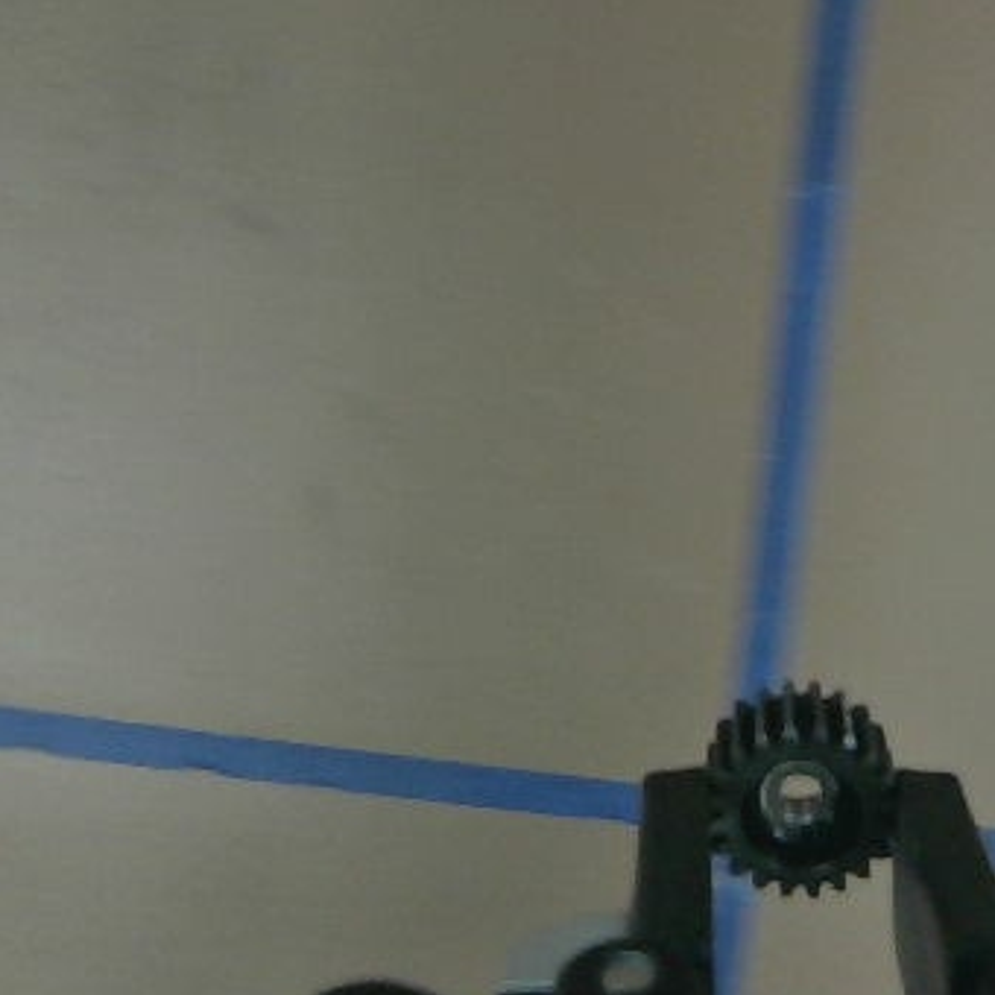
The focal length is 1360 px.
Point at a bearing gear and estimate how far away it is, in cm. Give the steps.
Pixel: (800, 771)
Edges: (800, 692), (800, 885)
Apparent span = 885 − 692 = 193 px
True span ≈ 2.1 cm
Distance from the camera = focal length × true span / apparent span = 1360 × 2.1 / 193 = 14.8 cm
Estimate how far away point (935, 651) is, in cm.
28.7
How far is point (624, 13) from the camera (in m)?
0.26
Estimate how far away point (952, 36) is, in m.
0.26
